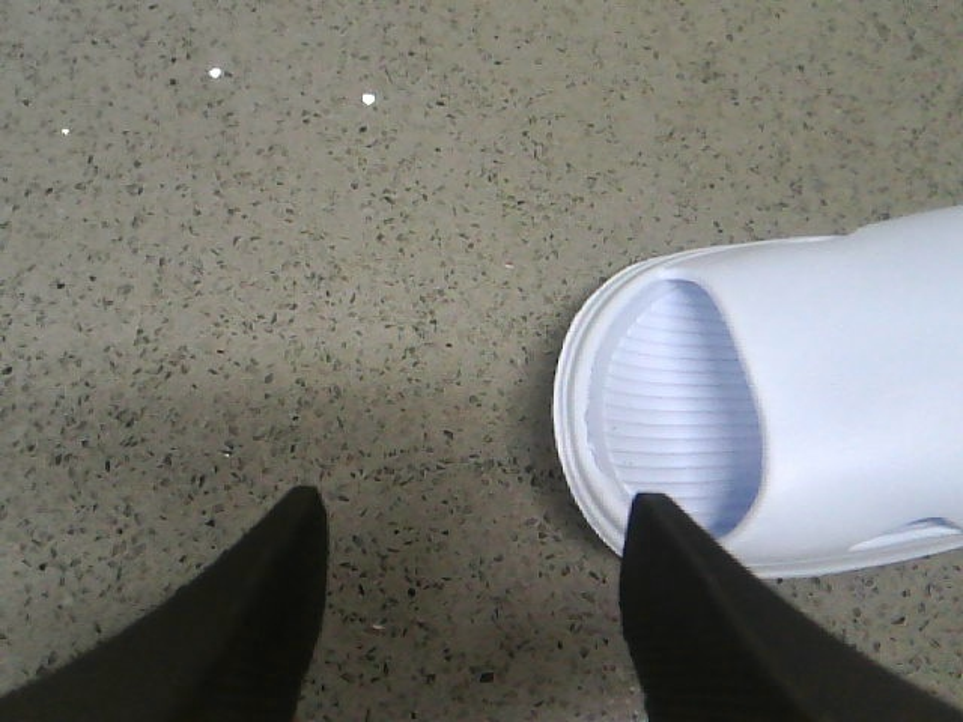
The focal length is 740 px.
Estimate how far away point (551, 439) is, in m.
0.223
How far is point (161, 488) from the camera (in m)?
0.207
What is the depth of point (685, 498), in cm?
19.5
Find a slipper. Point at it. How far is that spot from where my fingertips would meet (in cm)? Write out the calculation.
Where the fingertips would meet: pixel (479, 541), depth ≈ 11.6 cm
Slipper: pixel (771, 384), depth ≈ 19.0 cm
Forward = object depth − fingertip depth = 19.0 − 11.6 = 7.4 cm
Right of the fingertips ≈ 7.4 cm
Down from the fingertips ≈ -1.9 cm
Distance = √(forward² + right² + down²) = √(7.4² + 7.4² + (-1.9)²) = 10.6 cm
